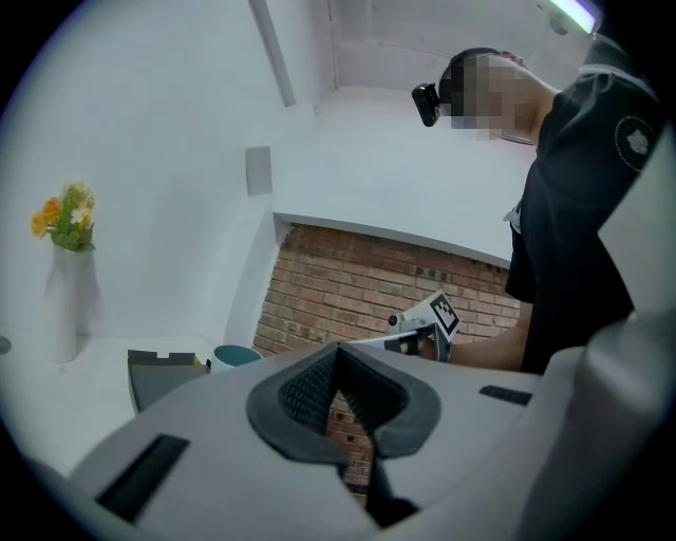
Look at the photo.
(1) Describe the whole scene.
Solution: A wide-angle camera looks past a grey and black gripper into a room with white walls and an area of brick. A person in dark clothing, wearing a device on their head, leans in from the right near another device with a black and white square marker. On the left are a vase of yellow and orange flowers, a grey object and a round teal container.
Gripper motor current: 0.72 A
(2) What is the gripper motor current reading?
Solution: The gripper motor current is 0.72 A.
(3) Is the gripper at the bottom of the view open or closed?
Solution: Slightly open
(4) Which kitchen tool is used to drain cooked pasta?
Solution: A colander
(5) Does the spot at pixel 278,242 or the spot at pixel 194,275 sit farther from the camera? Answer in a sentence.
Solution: My answer is the spot at pixel 278,242.
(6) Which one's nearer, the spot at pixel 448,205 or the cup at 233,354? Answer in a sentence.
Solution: It's the cup at 233,354.
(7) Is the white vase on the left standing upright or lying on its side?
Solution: Standing upright
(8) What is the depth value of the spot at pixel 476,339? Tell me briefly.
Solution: 0.599 metres.
